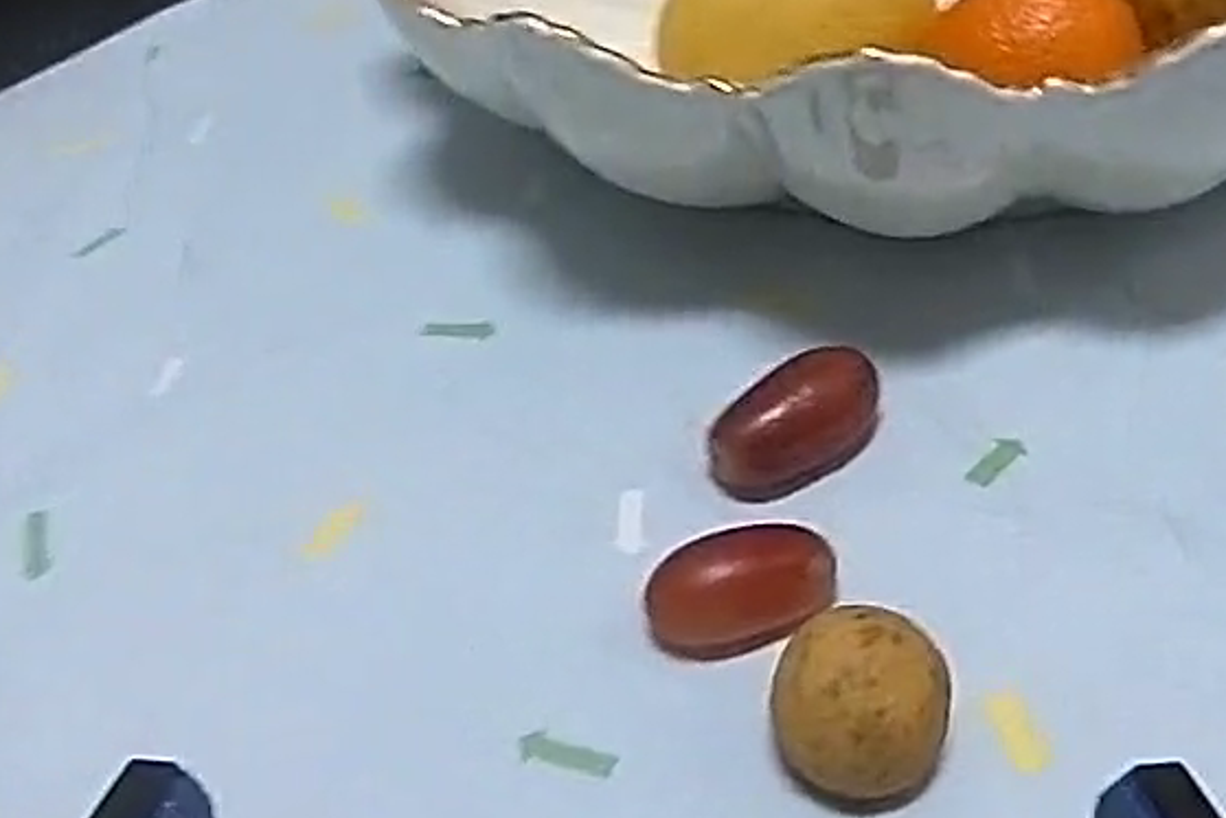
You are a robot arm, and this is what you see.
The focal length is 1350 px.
Reading the picture downward from its upper edge, which comes last, the speckled tan round fruit at [865, 696] or the red oval fruit at [816, 409]? Answer: the speckled tan round fruit
If the robot turns its camera a little to the right, does the speckled tan round fruit at [865, 696] move toward the middle of the view? Answer: yes
If the wrist turned the camera away from the speckled tan round fruit at [865, 696], would it be turning left or right? Answer: left
